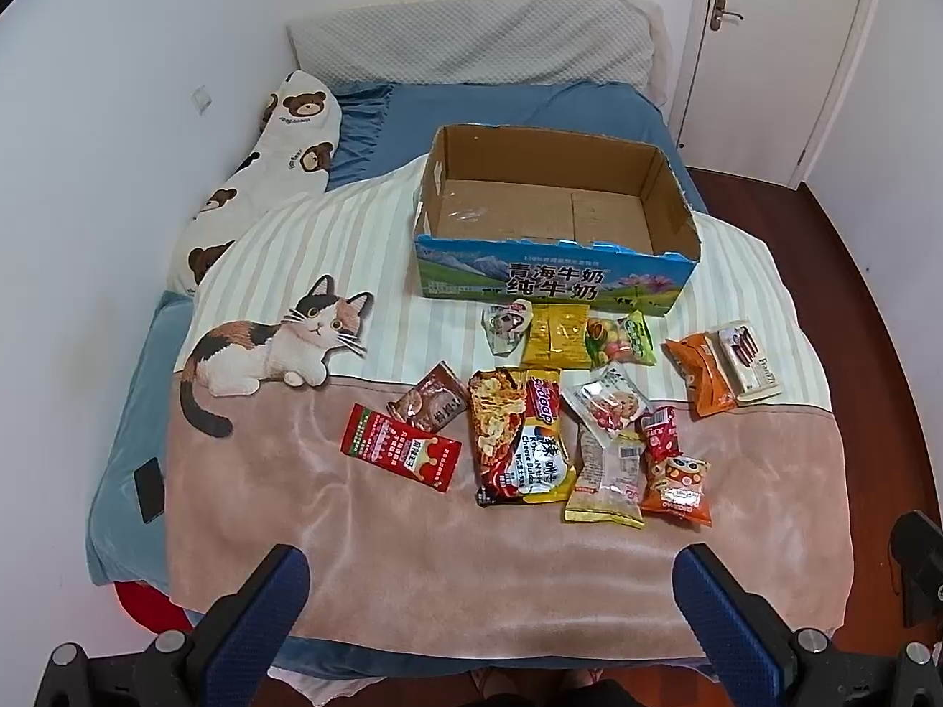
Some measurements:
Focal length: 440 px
Input: Tell me how wide the yellow packet @ x=556, y=339 is. No need to be exact.
Output: 75 millimeters
Input: depth of the cardboard box
No need to be exact.
Output: 649 millimeters
Input: What's the distance to the yellow packet @ x=556, y=339 from the camera position? No need to be exact.
Output: 559 millimeters
